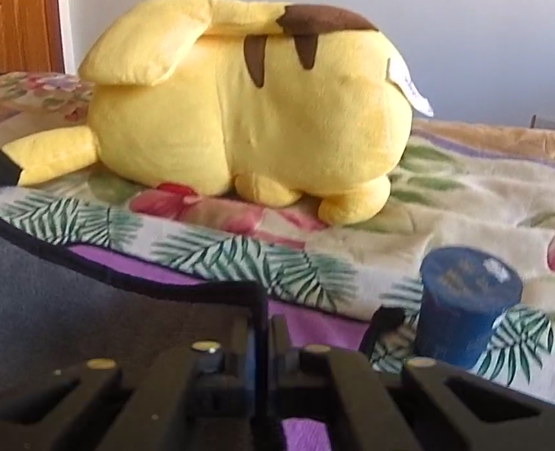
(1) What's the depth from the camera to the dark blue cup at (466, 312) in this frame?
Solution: 26.6 centimetres
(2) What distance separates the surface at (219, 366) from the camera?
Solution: 9.8 centimetres
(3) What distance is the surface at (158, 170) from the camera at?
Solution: 51.7 centimetres
